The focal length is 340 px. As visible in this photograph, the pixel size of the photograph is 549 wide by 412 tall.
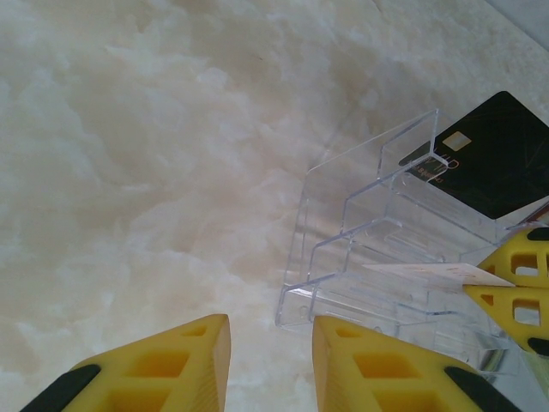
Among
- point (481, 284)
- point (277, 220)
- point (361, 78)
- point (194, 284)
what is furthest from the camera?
point (361, 78)

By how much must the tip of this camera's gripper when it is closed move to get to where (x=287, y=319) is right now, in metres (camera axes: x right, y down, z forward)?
(0.010, 0.032, 0.107)

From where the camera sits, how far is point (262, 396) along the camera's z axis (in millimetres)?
184

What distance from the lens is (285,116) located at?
0.229m

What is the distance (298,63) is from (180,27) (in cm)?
8.6

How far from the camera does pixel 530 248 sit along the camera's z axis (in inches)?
5.56

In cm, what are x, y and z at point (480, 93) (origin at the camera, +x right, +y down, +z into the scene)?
(23.3, -12.7, 36.7)

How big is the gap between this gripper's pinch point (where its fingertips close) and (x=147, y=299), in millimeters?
95

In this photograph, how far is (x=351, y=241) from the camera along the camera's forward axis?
0.236 meters

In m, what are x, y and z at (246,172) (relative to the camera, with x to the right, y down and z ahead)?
(-0.014, -0.022, 0.207)

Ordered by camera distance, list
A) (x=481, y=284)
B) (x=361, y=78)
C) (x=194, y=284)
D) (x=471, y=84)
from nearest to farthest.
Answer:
(x=481, y=284)
(x=194, y=284)
(x=361, y=78)
(x=471, y=84)

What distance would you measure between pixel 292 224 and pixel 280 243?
0.052 feet

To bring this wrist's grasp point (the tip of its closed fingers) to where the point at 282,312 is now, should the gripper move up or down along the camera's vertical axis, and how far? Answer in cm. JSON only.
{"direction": "down", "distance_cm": 2.7}

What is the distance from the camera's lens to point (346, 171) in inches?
9.71

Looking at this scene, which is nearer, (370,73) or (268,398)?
(268,398)

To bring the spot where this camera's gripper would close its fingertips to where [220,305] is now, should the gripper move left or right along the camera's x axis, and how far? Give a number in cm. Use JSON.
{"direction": "left", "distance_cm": 2.7}

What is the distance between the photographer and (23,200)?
149 mm

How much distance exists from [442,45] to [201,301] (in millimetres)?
350

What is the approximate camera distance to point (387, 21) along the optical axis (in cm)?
30.8

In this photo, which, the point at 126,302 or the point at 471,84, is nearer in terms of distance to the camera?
the point at 126,302

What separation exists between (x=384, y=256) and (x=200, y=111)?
0.538 feet

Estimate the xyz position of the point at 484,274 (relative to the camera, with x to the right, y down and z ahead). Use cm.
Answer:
(9.2, 2.8, 14.3)

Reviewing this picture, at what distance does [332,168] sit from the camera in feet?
0.789

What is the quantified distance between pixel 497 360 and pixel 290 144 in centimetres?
26.2

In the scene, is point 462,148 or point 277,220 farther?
point 277,220

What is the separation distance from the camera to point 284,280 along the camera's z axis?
20.5 centimetres

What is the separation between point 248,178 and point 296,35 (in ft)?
0.403
